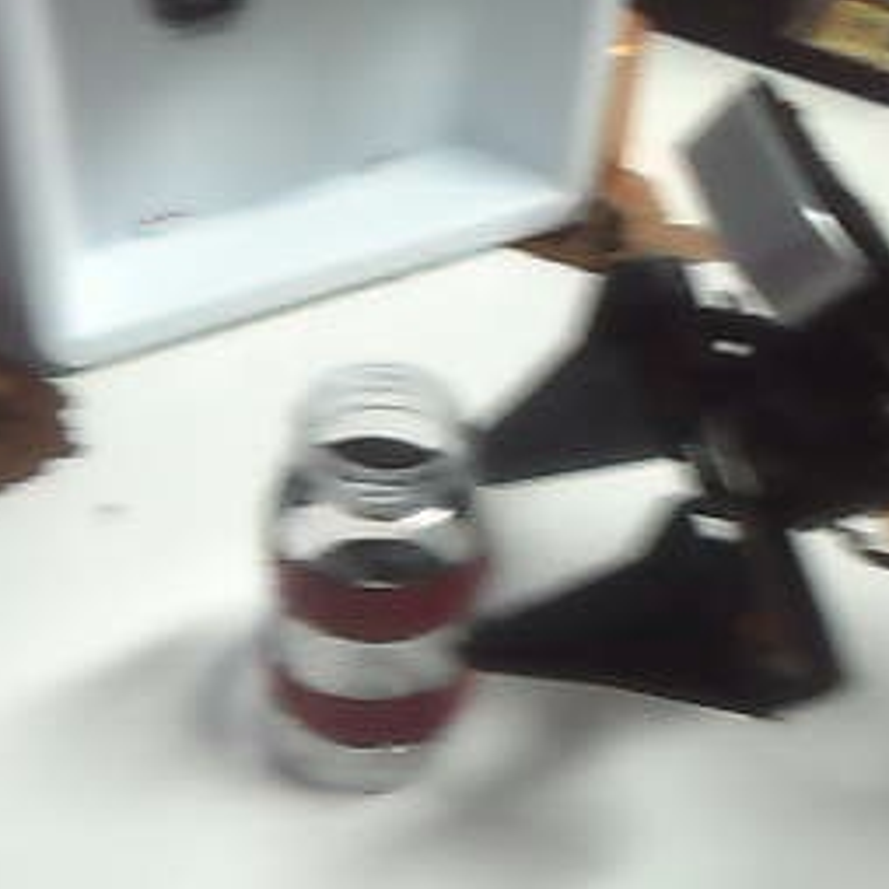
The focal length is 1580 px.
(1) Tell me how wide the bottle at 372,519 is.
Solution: 5.7 centimetres
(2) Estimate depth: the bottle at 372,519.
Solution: 41.0 centimetres
